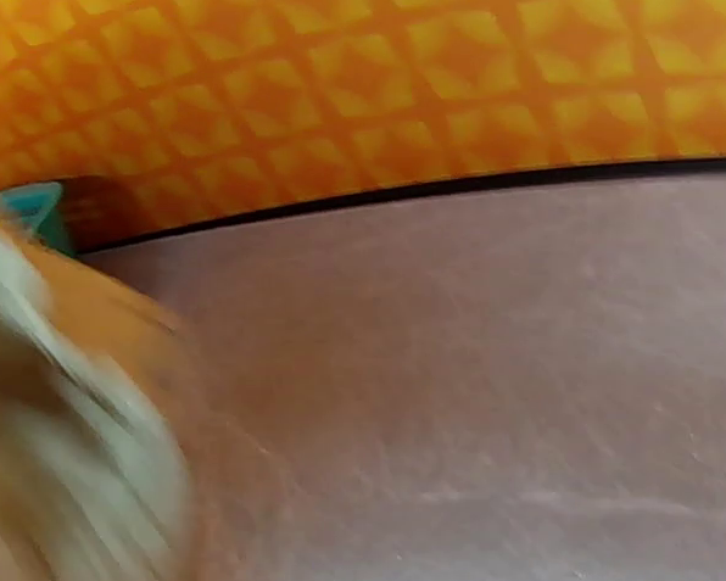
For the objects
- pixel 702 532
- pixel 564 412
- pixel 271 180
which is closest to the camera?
pixel 702 532

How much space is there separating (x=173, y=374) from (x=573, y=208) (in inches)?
11.60

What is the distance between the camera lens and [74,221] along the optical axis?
752 mm

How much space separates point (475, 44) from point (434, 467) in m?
0.261

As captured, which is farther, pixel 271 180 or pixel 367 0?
pixel 271 180

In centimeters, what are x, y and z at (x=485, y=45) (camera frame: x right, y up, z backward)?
(7.3, 15.6, -49.4)

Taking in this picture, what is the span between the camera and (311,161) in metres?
0.614

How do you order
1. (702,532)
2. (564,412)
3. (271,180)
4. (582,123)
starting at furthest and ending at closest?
(271,180)
(582,123)
(564,412)
(702,532)

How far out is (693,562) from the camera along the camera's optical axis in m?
0.329

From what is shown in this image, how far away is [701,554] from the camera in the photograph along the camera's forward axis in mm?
329

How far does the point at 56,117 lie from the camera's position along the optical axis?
0.654 meters

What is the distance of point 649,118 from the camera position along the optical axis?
0.493 metres

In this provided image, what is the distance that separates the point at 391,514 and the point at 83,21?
1.395ft

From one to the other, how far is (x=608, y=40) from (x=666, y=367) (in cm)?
20.2

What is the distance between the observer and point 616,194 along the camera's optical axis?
19.98 inches

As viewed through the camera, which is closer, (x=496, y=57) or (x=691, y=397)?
(x=691, y=397)

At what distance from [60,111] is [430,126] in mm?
319

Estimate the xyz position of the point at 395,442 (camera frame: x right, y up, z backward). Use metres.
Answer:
(0.018, -0.084, -0.447)

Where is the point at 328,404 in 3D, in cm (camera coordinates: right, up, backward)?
(-2.0, -6.8, -48.9)

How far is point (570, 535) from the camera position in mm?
364

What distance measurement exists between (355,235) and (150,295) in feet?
0.600

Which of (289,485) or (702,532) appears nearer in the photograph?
(702,532)

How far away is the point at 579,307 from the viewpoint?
45.8cm
